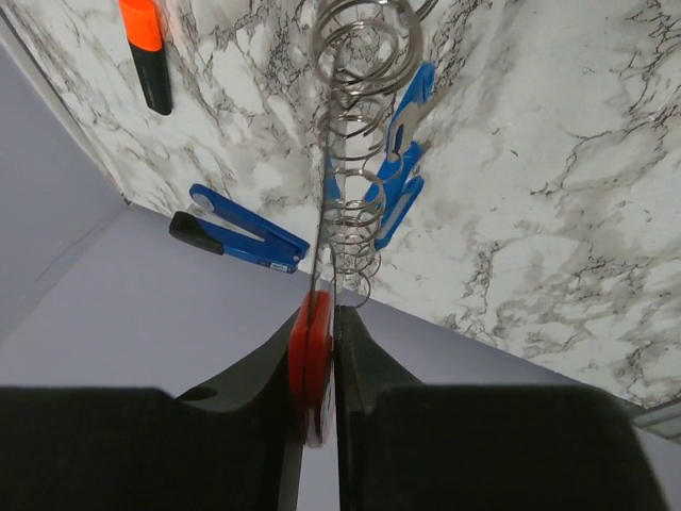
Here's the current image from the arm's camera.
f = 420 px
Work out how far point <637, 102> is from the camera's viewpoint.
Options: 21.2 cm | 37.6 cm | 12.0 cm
21.2 cm
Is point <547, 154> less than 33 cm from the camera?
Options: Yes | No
Yes
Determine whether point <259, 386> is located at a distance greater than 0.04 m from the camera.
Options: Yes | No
Yes
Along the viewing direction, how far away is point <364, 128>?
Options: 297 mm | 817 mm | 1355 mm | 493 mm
297 mm
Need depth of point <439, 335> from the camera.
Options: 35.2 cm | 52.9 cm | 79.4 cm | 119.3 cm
52.9 cm
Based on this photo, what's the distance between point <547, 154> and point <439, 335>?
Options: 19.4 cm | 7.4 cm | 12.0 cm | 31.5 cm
31.5 cm
